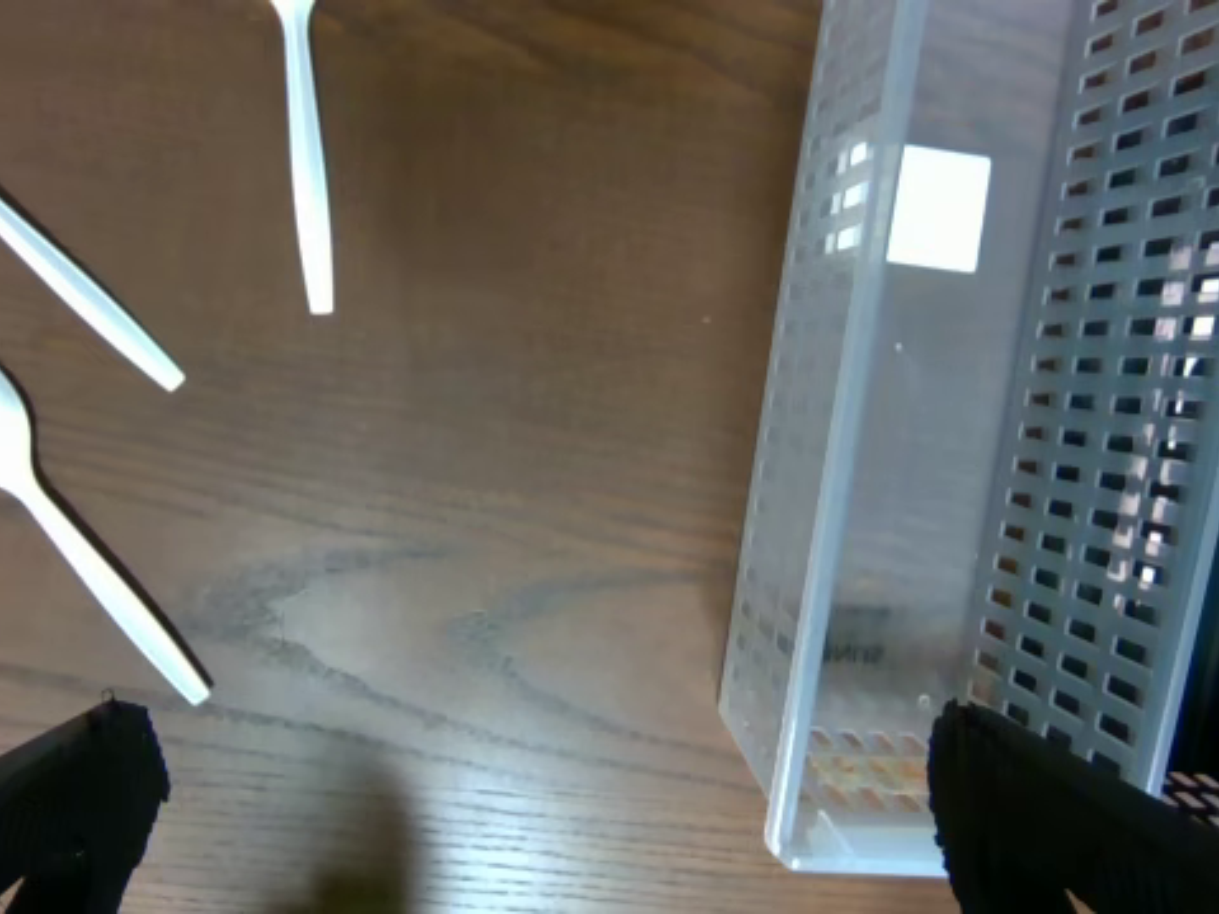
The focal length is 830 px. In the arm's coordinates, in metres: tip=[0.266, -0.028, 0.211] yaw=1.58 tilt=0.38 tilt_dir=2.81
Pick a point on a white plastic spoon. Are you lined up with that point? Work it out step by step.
White plastic spoon: pixel (311, 199)
Where the gripper would land: (451, 490)
Gap right in the picture ≈ -0.051 m
Gap up in the picture ≈ 0.106 m
Picture right, in the arm's axes = (cos(yaw), sin(yaw)) = (cos(1.58), sin(1.58)) = (-0.009, 1.000)
Picture up, in the arm's axes = (-sin(yaw), cos(yaw)) = (-1.000, -0.009)
Move = gap right · picture right + gap up · picture up = -0.051 · (-0.009, 1.000) + 0.106 · (-1.000, -0.009) = (-0.106, -0.052) m
Goal = tip + move = (0.266, -0.028) + (-0.106, -0.052) = (0.160, -0.080) m
Distance to move = √((-0.106)² + (-0.052)²) = 0.118 m
Lined up (within 0.02 m)? 0.118 ≥ 0.02, so no
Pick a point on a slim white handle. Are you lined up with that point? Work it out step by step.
Slim white handle: pixel (46, 257)
Where the gripper would land: (451, 490)
Gap right in the picture ≈ -0.142 m
Gap up in the picture ≈ 0.083 m
Picture right, in the arm's axes = (cos(yaw), sin(yaw)) = (cos(1.58), sin(1.58)) = (-0.009, 1.000)
Picture up, in the arm's axes = (-sin(yaw), cos(yaw)) = (-1.000, -0.009)
Move = gap right · picture right + gap up · picture up = -0.142 · (-0.009, 1.000) + 0.083 · (-1.000, -0.009) = (-0.082, -0.143) m
Goal = tip + move = (0.266, -0.028) + (-0.082, -0.143) = (0.184, -0.171) m
Distance to move = √((-0.082)² + (-0.143)²) = 0.165 m
Lined up (within 0.02 m)? 0.165 ≥ 0.02, so no
